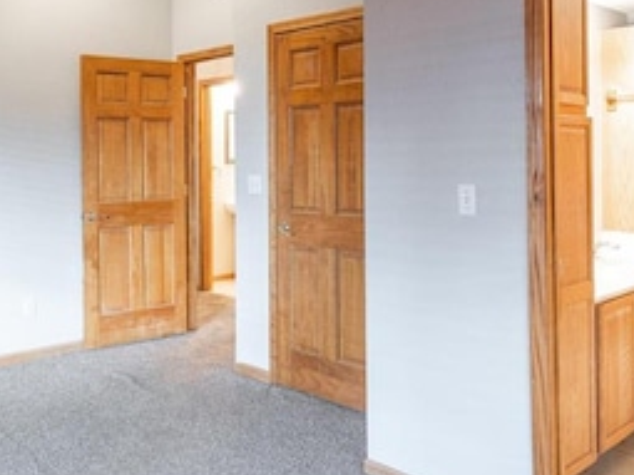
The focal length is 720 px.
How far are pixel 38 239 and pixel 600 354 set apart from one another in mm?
3150

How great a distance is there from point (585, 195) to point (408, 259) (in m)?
0.67

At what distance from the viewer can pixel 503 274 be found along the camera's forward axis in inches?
99.7

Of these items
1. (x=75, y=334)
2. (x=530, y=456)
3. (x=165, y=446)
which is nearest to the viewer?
(x=530, y=456)

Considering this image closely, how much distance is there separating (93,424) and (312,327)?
125 centimetres

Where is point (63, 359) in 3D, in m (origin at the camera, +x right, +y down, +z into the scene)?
(-1.60, 0.76, 4.41)

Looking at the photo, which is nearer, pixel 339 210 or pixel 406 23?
pixel 406 23

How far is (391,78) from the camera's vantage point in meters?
2.77

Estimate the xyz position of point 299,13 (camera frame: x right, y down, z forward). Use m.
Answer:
(-0.11, -1.20, 3.83)

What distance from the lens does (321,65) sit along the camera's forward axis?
12.3 ft

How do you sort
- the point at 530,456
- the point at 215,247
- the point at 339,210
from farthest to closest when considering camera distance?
1. the point at 215,247
2. the point at 339,210
3. the point at 530,456

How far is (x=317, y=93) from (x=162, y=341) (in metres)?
2.12

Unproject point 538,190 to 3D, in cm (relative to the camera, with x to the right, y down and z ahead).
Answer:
(68, -16, 243)

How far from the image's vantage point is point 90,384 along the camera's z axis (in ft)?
13.0

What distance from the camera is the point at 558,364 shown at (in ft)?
8.22

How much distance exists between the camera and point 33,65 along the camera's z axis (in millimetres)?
4241

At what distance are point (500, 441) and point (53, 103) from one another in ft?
10.7

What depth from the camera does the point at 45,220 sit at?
4376mm

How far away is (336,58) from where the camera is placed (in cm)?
370

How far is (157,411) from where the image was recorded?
360cm

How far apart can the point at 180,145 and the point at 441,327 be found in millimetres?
2880

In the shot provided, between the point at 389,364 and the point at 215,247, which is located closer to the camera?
the point at 389,364
